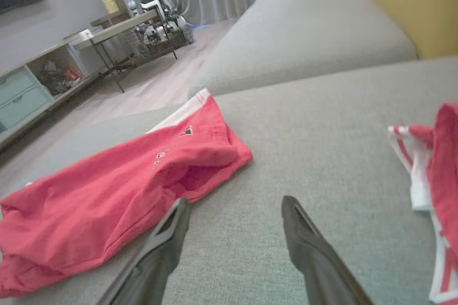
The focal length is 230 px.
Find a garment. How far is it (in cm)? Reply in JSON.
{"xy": [76, 214], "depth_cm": 20.9}
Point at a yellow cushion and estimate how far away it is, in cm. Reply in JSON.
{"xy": [451, 26], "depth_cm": 37.4}
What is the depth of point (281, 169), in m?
0.220
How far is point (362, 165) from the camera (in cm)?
19.3
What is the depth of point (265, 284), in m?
0.155
